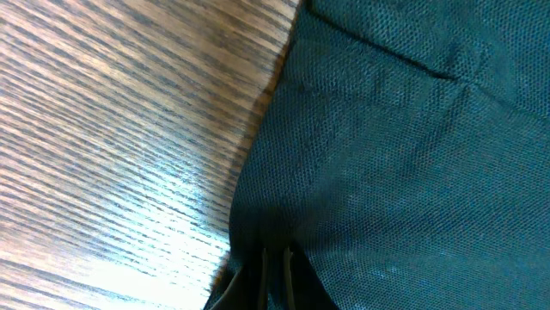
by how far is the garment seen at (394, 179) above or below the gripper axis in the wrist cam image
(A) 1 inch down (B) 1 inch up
(B)
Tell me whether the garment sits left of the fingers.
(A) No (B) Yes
(A)
